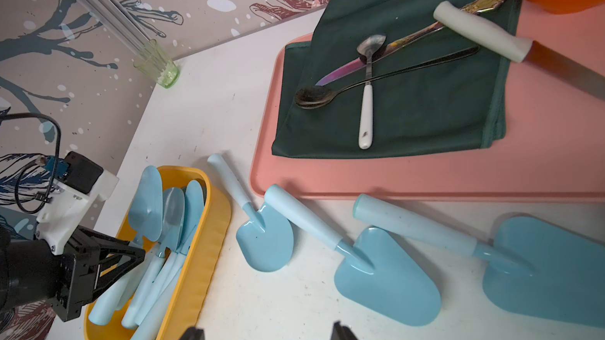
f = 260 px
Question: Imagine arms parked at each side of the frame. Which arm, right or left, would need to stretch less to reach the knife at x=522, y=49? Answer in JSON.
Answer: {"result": "right"}

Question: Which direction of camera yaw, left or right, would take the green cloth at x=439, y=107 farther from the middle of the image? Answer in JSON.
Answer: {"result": "left"}

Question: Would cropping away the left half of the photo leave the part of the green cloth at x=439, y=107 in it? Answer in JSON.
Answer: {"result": "yes"}

